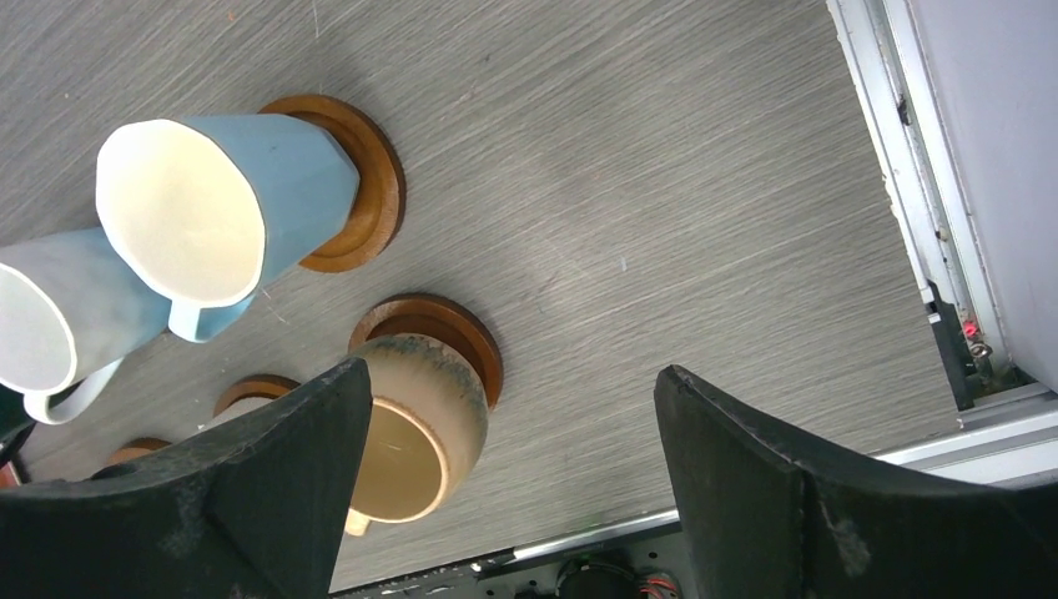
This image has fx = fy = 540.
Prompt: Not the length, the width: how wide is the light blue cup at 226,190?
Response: Approximately 10.6 centimetres.

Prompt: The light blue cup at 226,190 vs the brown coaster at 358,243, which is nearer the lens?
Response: The light blue cup.

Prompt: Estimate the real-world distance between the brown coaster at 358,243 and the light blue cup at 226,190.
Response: Approximately 11.8 centimetres.

